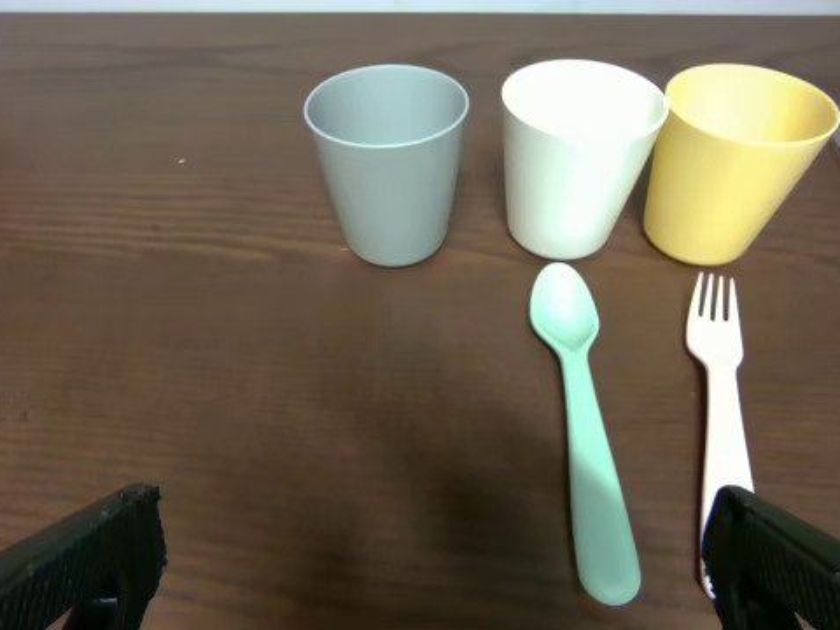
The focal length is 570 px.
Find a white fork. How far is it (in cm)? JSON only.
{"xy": [714, 347], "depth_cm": 26.9}
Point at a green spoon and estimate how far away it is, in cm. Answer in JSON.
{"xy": [564, 308], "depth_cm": 28.1}
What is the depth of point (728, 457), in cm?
22.9
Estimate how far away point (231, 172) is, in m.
0.377
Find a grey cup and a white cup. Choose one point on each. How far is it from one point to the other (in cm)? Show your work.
Grey cup: pixel (384, 111), depth ≈ 30.1 cm
White cup: pixel (587, 107), depth ≈ 30.4 cm
Offset in the image plane ≈ 10.9 cm
Depth offset = 30.4 - 30.1 = 0.3 cm
Distance = √(offset in the image plane² + depth offset²) = √(10.9² + 0.3²) = 10.9 cm
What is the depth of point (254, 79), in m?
0.463
